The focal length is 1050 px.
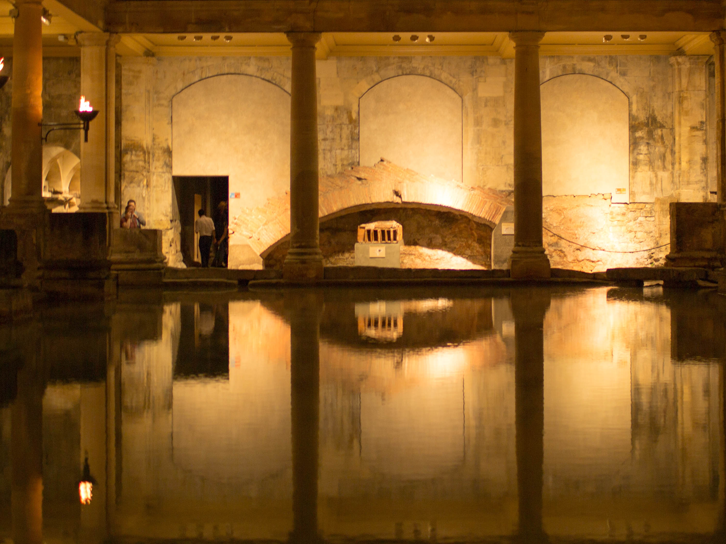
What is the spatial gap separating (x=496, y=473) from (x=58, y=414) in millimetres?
2776

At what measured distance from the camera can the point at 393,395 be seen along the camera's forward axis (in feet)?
22.3

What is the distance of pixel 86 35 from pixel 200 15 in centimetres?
253

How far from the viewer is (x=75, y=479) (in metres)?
4.61

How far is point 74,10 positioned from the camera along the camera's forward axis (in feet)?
68.1

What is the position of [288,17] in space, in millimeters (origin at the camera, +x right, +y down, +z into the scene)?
(-1669, -5704, 23243)

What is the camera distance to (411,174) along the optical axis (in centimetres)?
2818

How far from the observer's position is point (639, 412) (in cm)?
617

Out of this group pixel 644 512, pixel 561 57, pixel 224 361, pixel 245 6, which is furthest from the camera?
pixel 561 57

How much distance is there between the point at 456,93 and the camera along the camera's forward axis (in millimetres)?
28529

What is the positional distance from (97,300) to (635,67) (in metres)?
17.7

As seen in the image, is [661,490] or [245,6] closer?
[661,490]

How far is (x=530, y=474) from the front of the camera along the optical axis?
457 centimetres

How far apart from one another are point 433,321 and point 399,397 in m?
6.33

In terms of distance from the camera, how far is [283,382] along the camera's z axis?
24.6ft

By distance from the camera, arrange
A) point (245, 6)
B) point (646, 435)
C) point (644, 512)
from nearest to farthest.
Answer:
point (644, 512), point (646, 435), point (245, 6)

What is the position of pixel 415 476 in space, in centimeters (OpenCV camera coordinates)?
(23, 87, 457)

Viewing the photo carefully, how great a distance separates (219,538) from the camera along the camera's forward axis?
146 inches

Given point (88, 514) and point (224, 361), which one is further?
point (224, 361)

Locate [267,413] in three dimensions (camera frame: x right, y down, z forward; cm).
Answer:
(-55, 81, 616)

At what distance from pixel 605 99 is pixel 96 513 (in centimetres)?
2628

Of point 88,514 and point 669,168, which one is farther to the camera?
point 669,168

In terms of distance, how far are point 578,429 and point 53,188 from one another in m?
26.6
